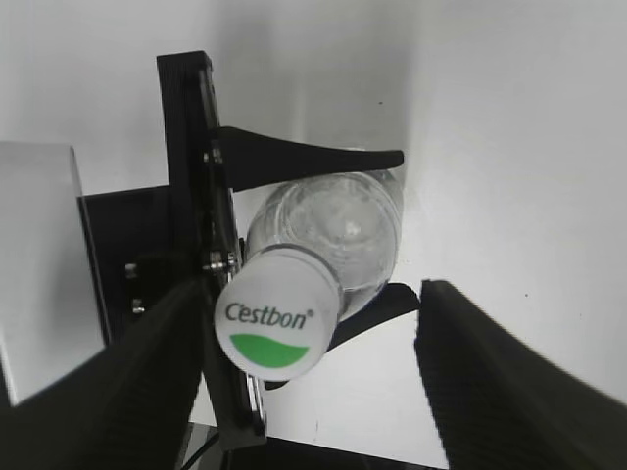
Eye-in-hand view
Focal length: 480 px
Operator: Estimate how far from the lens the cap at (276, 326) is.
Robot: 0.121 m
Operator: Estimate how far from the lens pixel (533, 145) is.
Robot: 0.263 m
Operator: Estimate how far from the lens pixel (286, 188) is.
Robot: 0.183 m
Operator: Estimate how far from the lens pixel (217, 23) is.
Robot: 0.275 m
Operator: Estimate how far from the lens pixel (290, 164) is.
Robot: 0.175 m
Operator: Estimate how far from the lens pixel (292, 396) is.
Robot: 0.342 m
